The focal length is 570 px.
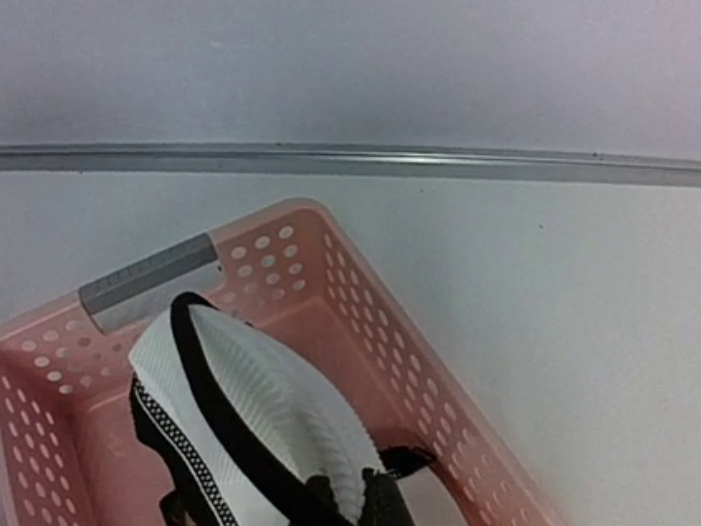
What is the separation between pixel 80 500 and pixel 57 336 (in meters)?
0.09

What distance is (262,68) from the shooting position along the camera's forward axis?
0.45 meters

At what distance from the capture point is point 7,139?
53.3cm

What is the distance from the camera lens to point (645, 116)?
1.437 ft

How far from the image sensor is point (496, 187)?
1.411 ft

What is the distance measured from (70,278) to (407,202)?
0.27m

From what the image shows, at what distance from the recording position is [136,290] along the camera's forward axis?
11.61 inches

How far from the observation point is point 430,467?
289 mm

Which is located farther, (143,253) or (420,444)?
(143,253)

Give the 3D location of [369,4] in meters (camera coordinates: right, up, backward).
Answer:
(0.014, 0.193, -0.394)

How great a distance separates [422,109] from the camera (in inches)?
18.21

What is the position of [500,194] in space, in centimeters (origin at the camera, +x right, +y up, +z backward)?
(11.5, 5.2, -42.5)

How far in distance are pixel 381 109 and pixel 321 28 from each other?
0.09 meters

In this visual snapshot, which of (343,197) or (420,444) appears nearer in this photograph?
(420,444)

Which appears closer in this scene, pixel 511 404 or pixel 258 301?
pixel 511 404

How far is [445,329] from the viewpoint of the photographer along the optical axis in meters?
0.35

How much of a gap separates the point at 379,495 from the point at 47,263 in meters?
0.41
